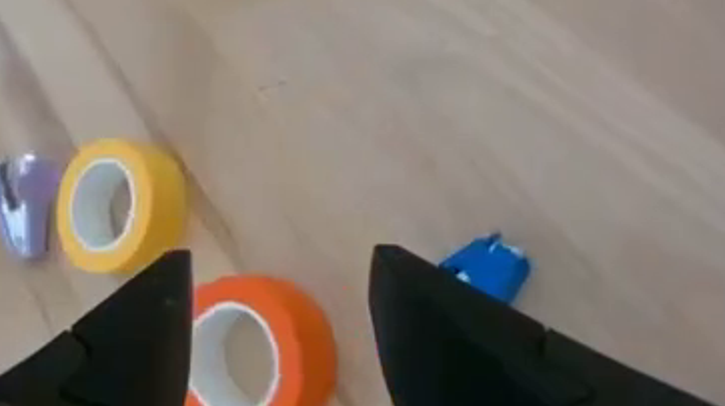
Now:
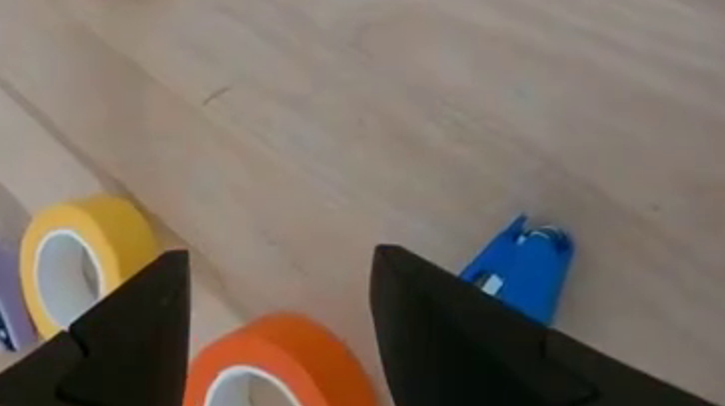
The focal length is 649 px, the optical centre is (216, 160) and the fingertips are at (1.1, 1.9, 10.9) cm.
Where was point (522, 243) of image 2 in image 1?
[492, 251]
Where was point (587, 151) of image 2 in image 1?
[560, 197]
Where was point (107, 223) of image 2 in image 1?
[150, 163]
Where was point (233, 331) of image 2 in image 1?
[233, 275]
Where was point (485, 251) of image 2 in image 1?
[459, 252]
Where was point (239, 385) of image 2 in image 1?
[224, 322]
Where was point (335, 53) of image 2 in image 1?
[385, 77]
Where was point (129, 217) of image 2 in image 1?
[167, 166]
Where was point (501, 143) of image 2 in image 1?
[496, 178]
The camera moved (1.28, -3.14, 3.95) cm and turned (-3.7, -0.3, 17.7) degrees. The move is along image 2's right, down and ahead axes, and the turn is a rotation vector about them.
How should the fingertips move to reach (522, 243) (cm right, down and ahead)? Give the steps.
Match in image 1: (492, 251)
Lens distortion: small
Corrected for the turn = (492, 251) rotated by (3.7, 0.3, -17.7) degrees = (503, 121)
Shift in y = 121 - 243 = -122 px
Pixels from centre = 121 - 160 = -39 px
Depth = (focal length * move down - pixels from centre * move ahead) / shift = (649 * (-3.14) - (-39) * 3.95) / (-122) = (-2037.86 - (-154.05)) / (-122) = -1883.81 / (-122) = 15.4 cm
Right of the camera = (x - centre x) * depth / focal length = (522 - 216) * 15.4 / 649 = 7.3 cm
Down from the camera = (y - centre y) * depth / focal length = (243 - 160) * 15.4 / 649 = 2.0 cm
From the fingertips = (right, down, depth) - fingertips = (7.3, 2.0, 15.4) - (1.1, 1.9, 10.9) = (6.2, 0.1, 4.5) cm
Would the fingertips close on that exact spot? no
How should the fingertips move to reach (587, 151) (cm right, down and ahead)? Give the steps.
Match in image 1: (560, 197)
Lens distortion: small
Corrected for the turn = (560, 197) rotated by (3.7, 0.3, -17.7) degrees = (554, 48)
Shift in y = 48 - 151 = -103 px
Pixels from centre = 48 - 160 = -112 px
Depth = (focal length * move down - pixels from centre * move ahead) / shift = (649 * (-3.14) - (-112) * 3.95) / (-103) = (-2037.86 - (-442.4)) / (-103) = -1595.46 / (-103) = 15.5 cm
Right of the camera = (x - centre x) * depth / focal length = (587 - 216) * 15.5 / 649 = 8.9 cm
Down from the camera = (y - centre y) * depth / focal length = (151 - 160) * 15.5 / 649 = -0.2 cm
From the fingertips = (right, down, depth) - fingertips = (8.9, -0.2, 15.5) - (1.1, 1.9, 10.9) = (7.8, -2.1, 4.6) cm
Would the fingertips close on that exact spot? no
